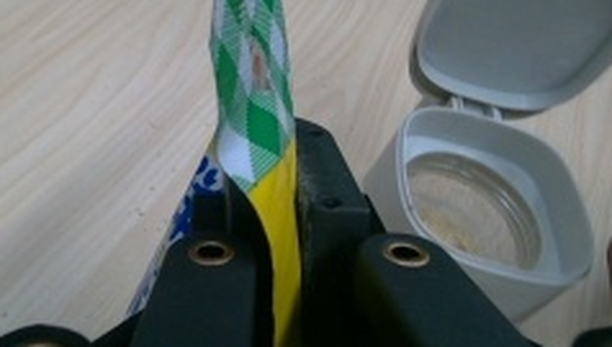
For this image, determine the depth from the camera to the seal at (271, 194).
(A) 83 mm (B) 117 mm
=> (A)
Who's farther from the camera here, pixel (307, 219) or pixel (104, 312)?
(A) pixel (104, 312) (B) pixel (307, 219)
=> (A)
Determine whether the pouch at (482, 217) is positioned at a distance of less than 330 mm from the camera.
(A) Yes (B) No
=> (A)
